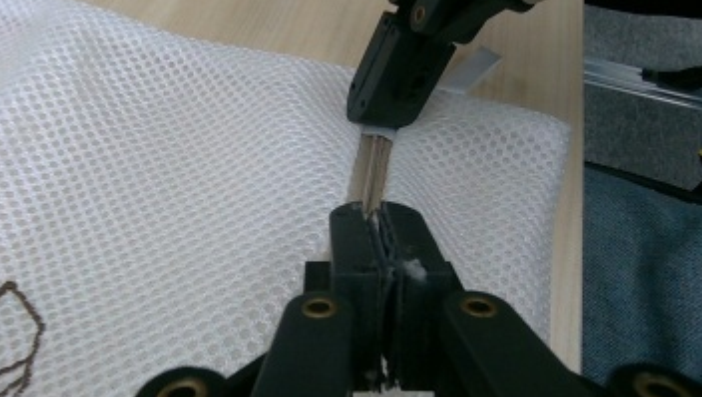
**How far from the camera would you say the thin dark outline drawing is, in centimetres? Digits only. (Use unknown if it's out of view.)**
12.5

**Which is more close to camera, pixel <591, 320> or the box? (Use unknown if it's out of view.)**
unknown

